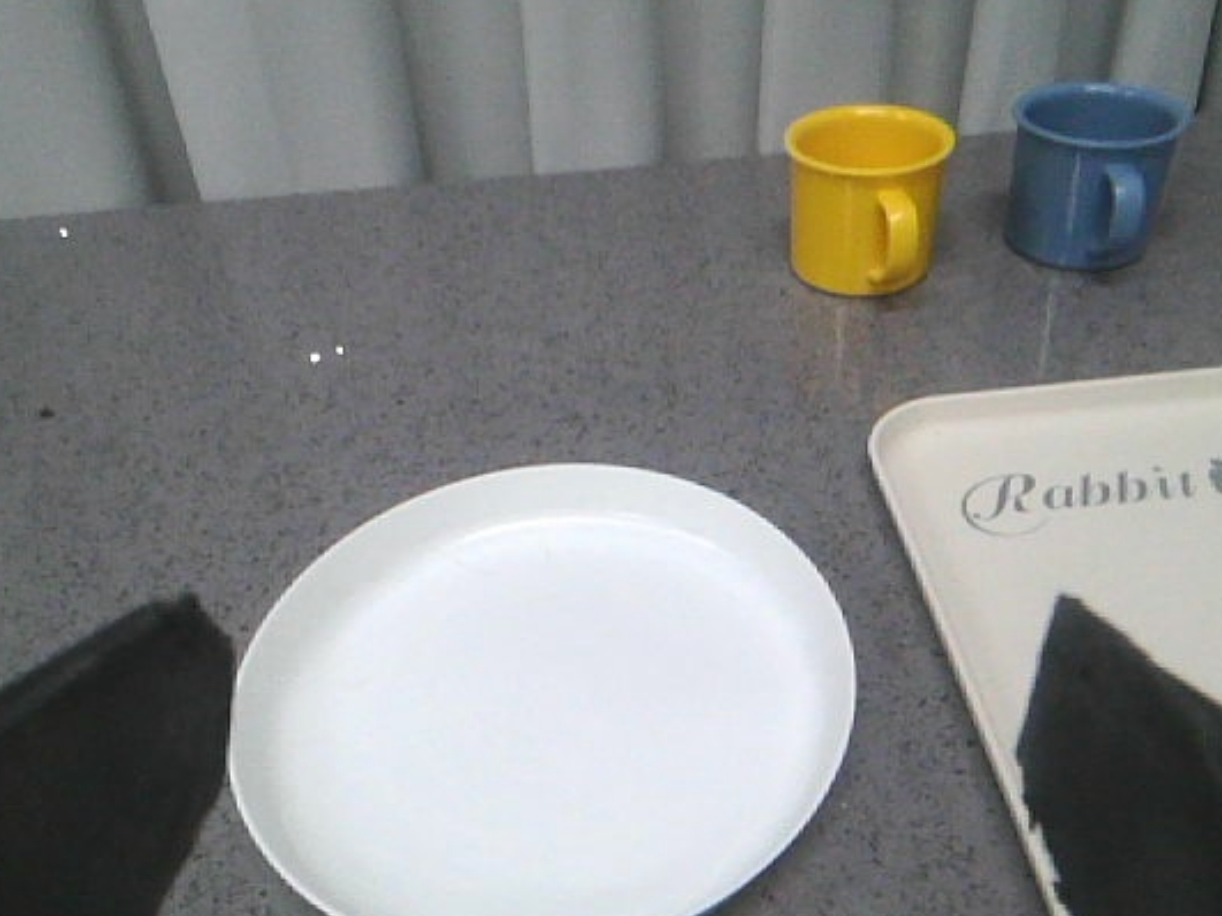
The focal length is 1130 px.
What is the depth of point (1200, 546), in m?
0.38
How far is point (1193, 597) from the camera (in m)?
0.36
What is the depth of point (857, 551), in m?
0.40
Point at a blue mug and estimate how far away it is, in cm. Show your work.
Pixel: (1098, 208)
Edge pixels: (1090, 268), (1105, 84)
Size in the image = sqrt((1105 - 1090)^2 + (268 - 84)^2) = 185 px
Actual size: about 9.2 cm
Depth = focal length * actual size / size in the image = 1130 * 9.2 / 185 = 56.2 cm
